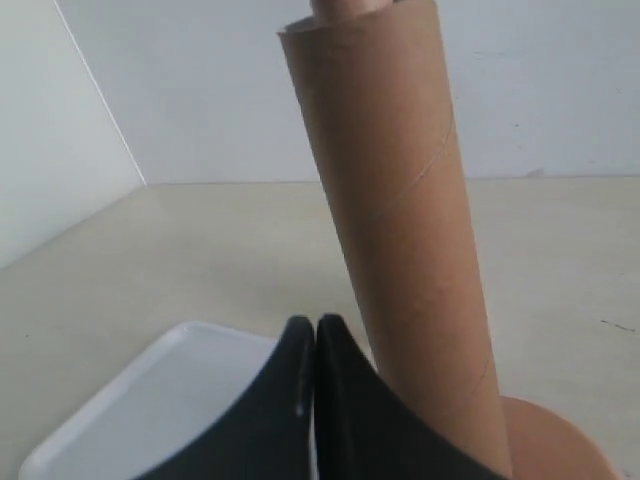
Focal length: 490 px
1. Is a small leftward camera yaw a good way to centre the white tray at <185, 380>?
yes
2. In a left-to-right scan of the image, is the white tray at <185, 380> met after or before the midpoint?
before
